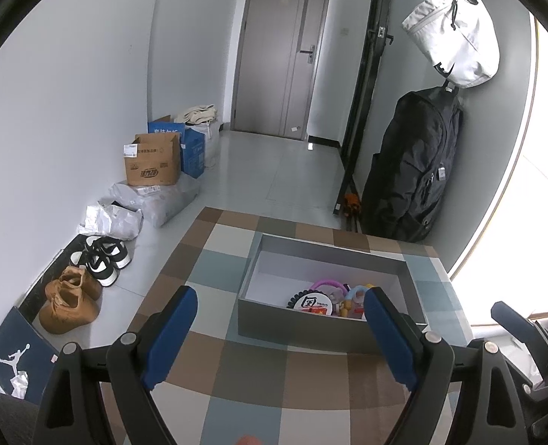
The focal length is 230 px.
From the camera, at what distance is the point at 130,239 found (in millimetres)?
873

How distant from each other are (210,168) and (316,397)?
5.148 feet

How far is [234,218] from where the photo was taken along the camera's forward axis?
0.39 meters

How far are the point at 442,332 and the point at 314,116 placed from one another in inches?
95.61

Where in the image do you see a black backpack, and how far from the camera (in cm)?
(411, 168), 46.1 cm

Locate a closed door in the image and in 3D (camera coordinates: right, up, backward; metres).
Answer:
[279,55], at (0.050, 1.724, -1.944)

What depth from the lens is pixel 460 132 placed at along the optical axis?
15.84 inches

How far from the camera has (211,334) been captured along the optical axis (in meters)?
0.21

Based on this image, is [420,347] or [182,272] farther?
[182,272]

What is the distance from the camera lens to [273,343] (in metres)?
0.21

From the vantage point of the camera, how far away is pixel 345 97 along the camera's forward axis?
2.10 m

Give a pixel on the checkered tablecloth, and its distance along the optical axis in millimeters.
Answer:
[241, 387], 170 millimeters

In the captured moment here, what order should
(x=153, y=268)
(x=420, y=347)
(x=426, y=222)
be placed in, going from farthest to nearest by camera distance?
(x=153, y=268) > (x=426, y=222) > (x=420, y=347)

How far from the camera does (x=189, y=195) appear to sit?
1.13 m

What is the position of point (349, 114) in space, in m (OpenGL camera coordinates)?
(0.780, 1.141, -2.160)

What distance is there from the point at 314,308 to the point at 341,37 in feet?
8.36

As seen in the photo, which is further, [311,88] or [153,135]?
[311,88]

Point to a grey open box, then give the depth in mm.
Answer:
(299, 329), 192 mm

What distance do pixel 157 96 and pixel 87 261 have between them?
40.77 inches

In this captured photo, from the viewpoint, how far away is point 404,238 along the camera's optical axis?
1.744 ft

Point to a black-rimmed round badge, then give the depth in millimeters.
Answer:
[310, 302], 237 millimeters

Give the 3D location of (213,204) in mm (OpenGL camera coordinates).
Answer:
(-318, 93, -1195)

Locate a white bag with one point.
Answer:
(453,36)
